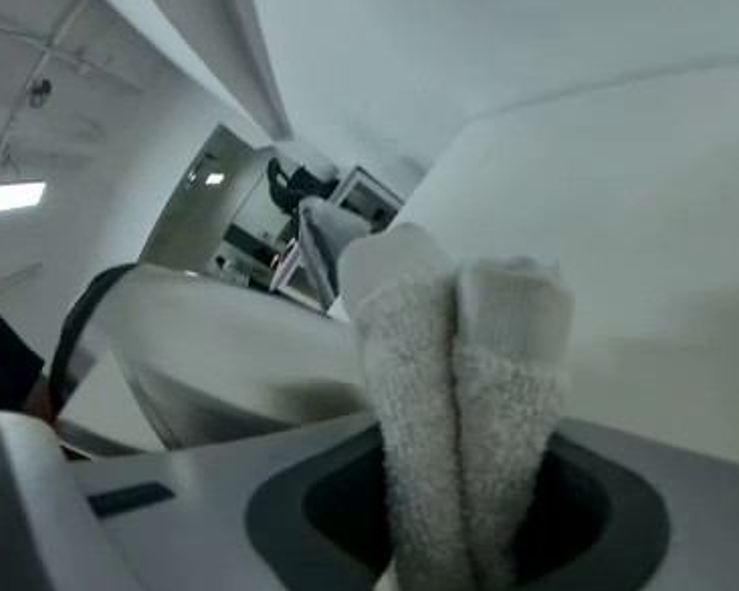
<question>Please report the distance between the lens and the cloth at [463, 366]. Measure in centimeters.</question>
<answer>7 centimetres.</answer>
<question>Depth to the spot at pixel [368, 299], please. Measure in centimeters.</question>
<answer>8 centimetres.</answer>
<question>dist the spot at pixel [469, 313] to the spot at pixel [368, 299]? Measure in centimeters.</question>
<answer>3 centimetres.</answer>
